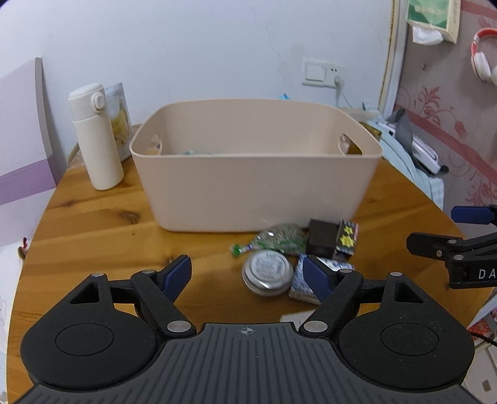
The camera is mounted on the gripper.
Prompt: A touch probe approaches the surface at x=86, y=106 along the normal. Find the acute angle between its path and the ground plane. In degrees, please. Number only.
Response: 2

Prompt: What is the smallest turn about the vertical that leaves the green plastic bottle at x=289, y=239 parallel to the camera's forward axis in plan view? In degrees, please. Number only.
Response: 89

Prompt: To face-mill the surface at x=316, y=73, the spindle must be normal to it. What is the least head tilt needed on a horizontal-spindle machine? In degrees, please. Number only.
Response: 2

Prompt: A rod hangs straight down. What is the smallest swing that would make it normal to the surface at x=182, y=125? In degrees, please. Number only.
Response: 83

